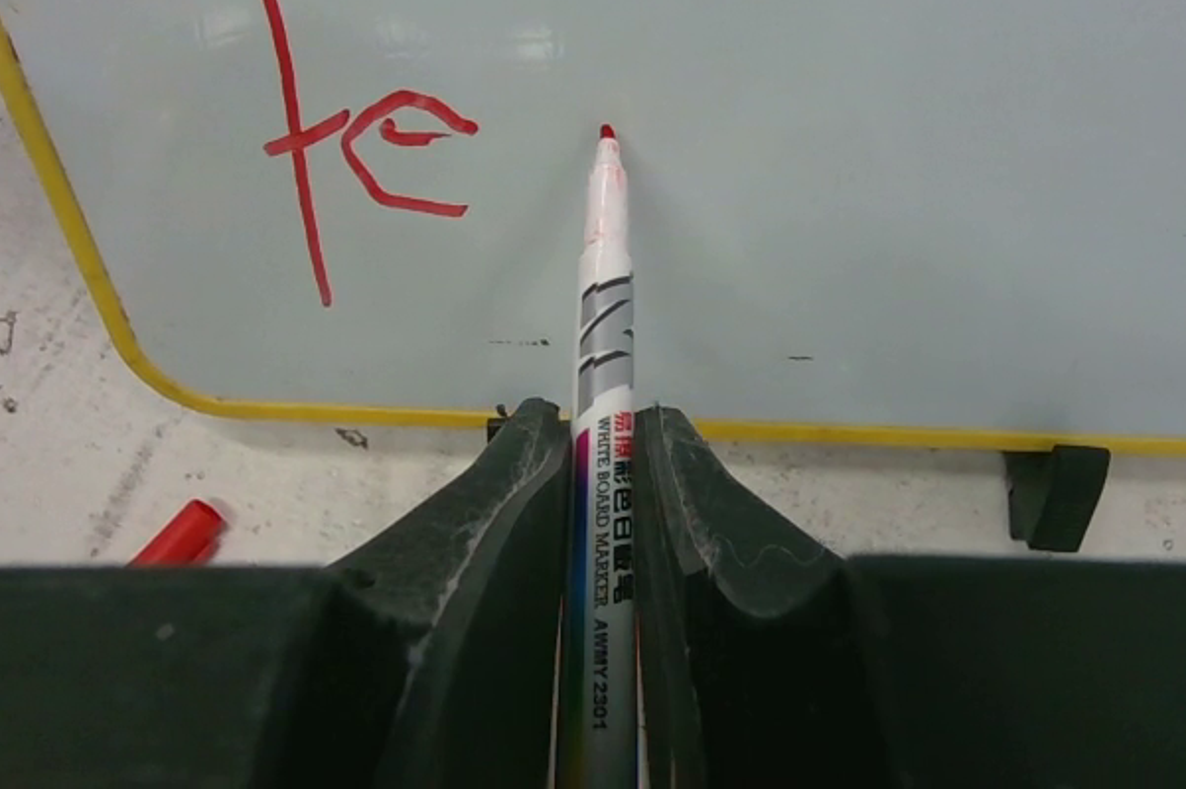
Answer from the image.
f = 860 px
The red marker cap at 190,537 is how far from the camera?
about 9.4 in
